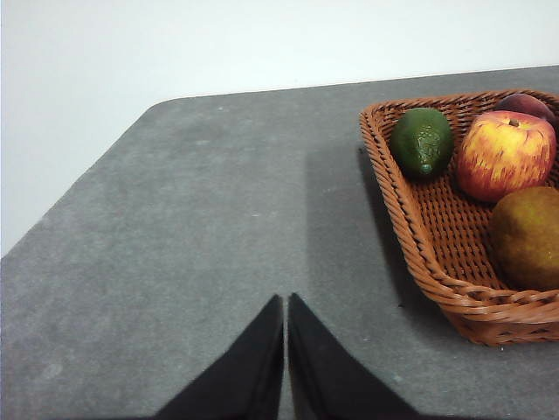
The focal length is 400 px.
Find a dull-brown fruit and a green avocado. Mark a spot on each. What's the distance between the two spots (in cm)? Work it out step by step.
Dull-brown fruit: at (527, 237), depth ≈ 24.1 cm
Green avocado: at (422, 143), depth ≈ 34.7 cm
Offset across the image ≈ 7.9 cm
Depth offset = 34.7 - 24.1 = 10.6 cm
Total distance = sqrt(offset across the image^2 + depth offset^2) = sqrt(7.9^2 + 10.6^2) = 13.2 cm
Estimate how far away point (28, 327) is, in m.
0.281
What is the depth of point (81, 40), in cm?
66.6
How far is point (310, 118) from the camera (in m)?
0.578
